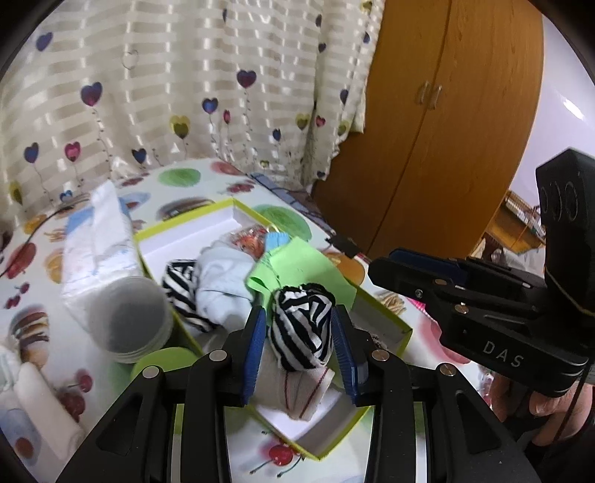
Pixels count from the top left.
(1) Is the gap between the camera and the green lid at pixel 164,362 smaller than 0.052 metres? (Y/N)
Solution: N
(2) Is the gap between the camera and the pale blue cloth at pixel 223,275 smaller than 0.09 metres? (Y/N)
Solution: N
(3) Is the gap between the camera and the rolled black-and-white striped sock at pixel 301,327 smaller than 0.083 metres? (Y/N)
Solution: N
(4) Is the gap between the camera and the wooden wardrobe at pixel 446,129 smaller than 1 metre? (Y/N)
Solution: Y
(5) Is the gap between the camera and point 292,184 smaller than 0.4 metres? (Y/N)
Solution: N
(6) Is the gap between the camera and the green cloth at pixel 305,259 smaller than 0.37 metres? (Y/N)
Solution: Y
